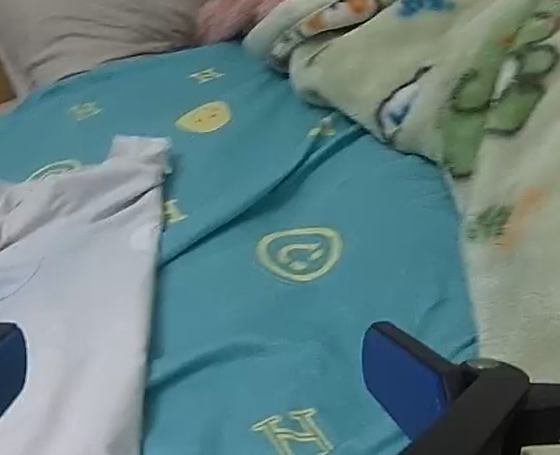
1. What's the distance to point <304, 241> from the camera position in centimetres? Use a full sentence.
The scene depth at point <304, 241> is 54.1 centimeters.
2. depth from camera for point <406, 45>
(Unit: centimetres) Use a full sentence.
As far as I can tell, point <406, 45> is 62.2 centimeters from the camera.
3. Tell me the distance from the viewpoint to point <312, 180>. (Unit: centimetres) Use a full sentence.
The depth of point <312, 180> is 61.3 centimeters.
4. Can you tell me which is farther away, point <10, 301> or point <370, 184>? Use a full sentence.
In terms of distance to the camera, between point <10, 301> and point <370, 184> the larger belongs to point <370, 184>.
